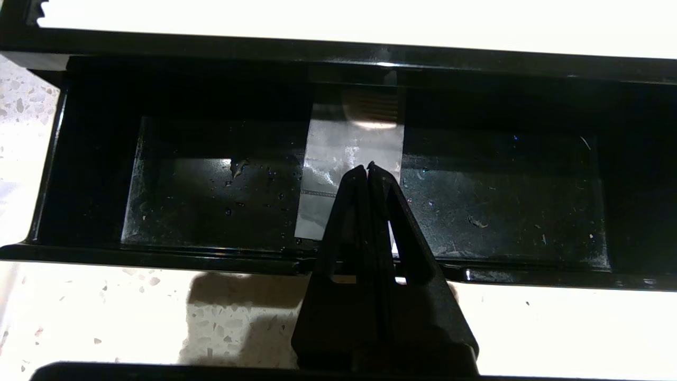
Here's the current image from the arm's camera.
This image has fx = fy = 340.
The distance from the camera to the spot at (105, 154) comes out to 129 millimeters.
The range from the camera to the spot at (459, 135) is 153 millimeters.
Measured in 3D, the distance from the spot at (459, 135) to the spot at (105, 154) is 145 millimeters.
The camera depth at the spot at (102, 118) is 125 millimeters.
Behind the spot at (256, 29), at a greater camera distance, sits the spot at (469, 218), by 55 millimeters.
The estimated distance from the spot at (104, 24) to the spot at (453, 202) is 137 millimeters.
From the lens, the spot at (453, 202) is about 150 millimeters away.
